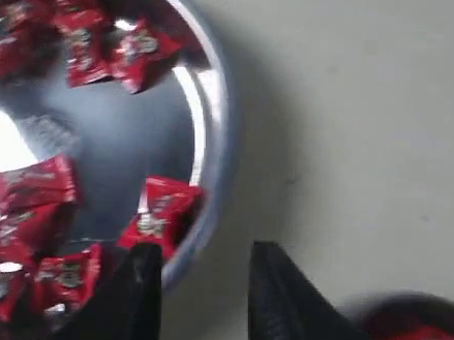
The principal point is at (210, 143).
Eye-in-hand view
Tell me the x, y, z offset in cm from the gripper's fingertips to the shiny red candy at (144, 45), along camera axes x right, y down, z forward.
(-3.8, -8.9, 17.7)
